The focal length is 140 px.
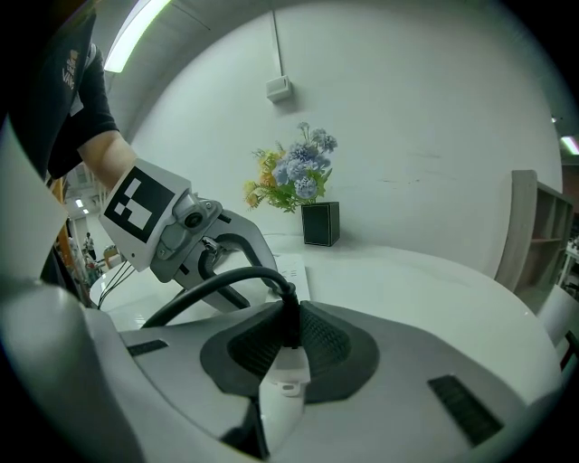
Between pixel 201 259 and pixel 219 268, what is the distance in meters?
0.215

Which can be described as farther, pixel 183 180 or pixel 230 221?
pixel 230 221

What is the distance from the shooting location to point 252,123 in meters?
0.477

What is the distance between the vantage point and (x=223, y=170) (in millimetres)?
576

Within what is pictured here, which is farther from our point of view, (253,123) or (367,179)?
(253,123)

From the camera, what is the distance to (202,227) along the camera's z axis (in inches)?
5.16

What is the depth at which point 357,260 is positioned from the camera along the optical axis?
0.285m

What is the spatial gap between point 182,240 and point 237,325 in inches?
4.06

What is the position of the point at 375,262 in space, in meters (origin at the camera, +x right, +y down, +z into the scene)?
(0.182, 0.068, 0.265)

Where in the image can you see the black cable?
(217, 284)

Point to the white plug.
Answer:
(287, 374)

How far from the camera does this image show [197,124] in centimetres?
56.6

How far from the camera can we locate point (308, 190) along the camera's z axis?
25.6cm

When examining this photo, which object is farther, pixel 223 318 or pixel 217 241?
pixel 217 241

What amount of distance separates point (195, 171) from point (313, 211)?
707 mm

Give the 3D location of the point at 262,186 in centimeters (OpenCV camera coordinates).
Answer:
(-7.3, -11.3, 33.1)

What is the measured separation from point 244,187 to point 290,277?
25.1cm

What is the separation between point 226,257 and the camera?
1.263ft

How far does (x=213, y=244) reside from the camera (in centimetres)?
13.8
